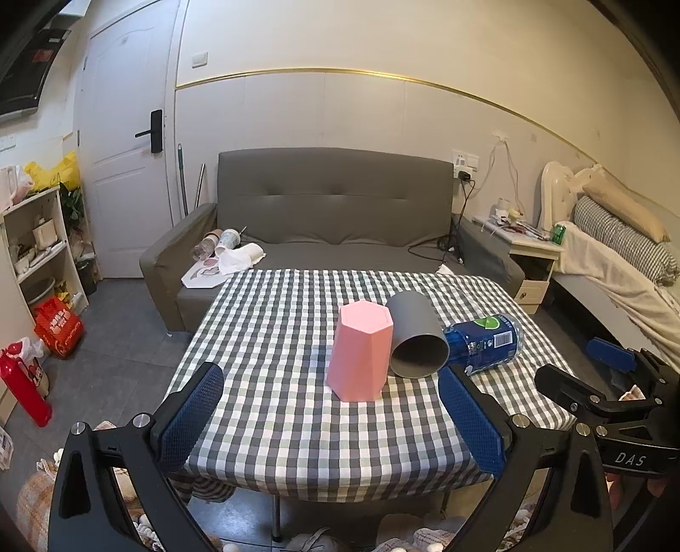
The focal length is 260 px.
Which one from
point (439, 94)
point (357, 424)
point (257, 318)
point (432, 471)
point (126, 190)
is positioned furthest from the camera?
point (126, 190)

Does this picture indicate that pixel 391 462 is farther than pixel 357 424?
No

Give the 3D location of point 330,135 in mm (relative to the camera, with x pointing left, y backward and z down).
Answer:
(0, -1110, -754)

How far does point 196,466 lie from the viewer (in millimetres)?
180

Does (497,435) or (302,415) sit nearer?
(497,435)

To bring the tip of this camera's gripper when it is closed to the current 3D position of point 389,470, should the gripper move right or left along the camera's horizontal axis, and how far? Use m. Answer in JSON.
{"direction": "right", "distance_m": 0.054}

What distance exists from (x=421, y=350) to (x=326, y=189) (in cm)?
99.4

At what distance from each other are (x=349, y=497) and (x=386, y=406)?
0.356 ft

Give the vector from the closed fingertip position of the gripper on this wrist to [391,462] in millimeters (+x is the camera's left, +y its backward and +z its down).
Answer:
(-57, -69, 124)

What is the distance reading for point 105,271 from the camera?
4.630ft

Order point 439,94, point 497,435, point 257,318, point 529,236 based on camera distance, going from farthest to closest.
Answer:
1. point 529,236
2. point 439,94
3. point 257,318
4. point 497,435

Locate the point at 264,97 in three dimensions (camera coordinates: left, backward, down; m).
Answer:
(0.323, -0.989, -0.944)

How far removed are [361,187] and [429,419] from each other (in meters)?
1.091

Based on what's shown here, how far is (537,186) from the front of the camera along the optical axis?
1190 mm

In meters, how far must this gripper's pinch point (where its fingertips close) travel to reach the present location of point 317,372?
0.181

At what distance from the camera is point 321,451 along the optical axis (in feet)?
0.691

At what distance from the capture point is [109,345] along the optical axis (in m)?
0.928

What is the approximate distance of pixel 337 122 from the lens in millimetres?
1077

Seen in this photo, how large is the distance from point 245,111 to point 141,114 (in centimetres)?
67.6

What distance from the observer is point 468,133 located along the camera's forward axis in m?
1.079

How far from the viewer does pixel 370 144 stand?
1.135 metres

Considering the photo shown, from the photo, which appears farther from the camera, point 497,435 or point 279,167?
point 279,167

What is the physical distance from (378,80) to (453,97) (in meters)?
0.409

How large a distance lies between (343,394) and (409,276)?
0.325 meters

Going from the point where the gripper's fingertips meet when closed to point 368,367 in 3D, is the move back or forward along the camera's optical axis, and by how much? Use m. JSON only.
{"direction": "forward", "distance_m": 0.109}

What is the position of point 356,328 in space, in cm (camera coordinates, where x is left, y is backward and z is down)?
(-2.2, -22.7, 3.3)

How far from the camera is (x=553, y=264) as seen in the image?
3.589ft
